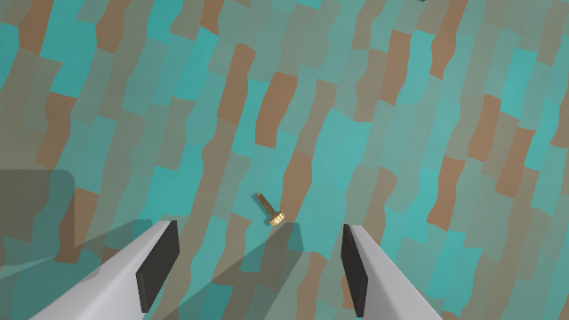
Q: In the wrist view, how should the gripper be shifted to sit in line with point column 169, row 50? (Unit: metres)
A: About 0.055 metres to the left and 0.081 metres up.
Q: Tell me the horizontal and vertical moves to align the end effector with point column 348, row 45. (Unit: metres)
A: Go 0.048 metres to the right and 0.083 metres up.
Q: Tell me whether point column 28, row 234 sits left of the fingers.
A: yep
Q: Distance the end effector must still advance to draw level with the bolt located at column 270, row 211? (Unit: metres)
A: That'd be 0.034 metres.
Q: Depth reading at point column 28, row 234? (Unit: metres)
A: The depth is 0.172 metres.
